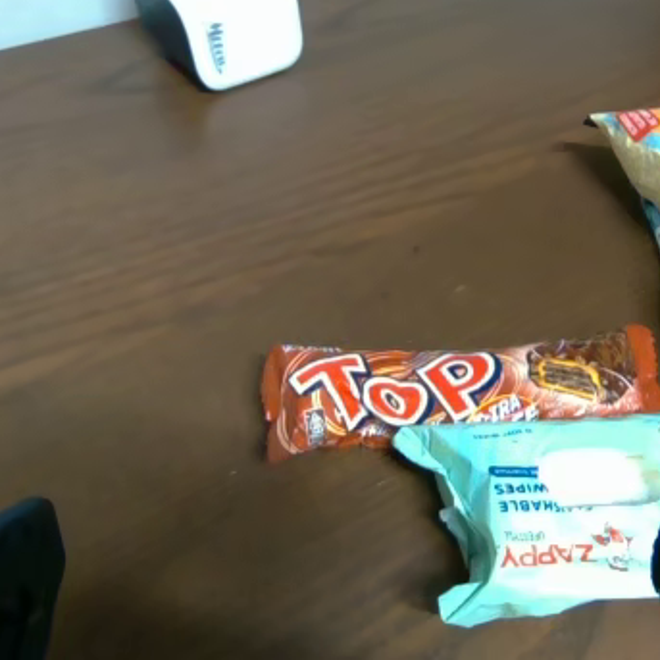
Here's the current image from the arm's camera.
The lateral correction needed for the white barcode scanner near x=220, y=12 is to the left.
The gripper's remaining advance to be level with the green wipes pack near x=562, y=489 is 3.6 inches.
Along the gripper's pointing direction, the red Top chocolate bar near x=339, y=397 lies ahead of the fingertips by 5.7 inches.
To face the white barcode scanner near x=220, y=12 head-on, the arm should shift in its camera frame up.
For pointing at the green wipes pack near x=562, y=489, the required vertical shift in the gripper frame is down.
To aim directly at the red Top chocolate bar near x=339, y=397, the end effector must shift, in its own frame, down.
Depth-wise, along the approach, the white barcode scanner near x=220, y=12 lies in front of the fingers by 15.3 inches.
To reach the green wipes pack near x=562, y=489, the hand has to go right.
